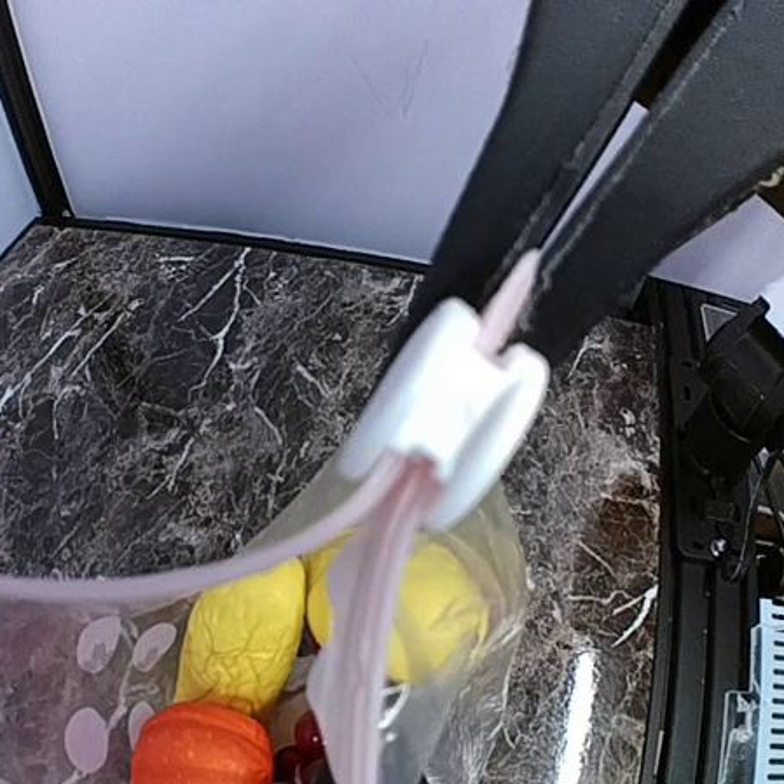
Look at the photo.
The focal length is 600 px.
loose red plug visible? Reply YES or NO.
NO
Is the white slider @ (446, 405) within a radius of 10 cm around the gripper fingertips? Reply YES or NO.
YES
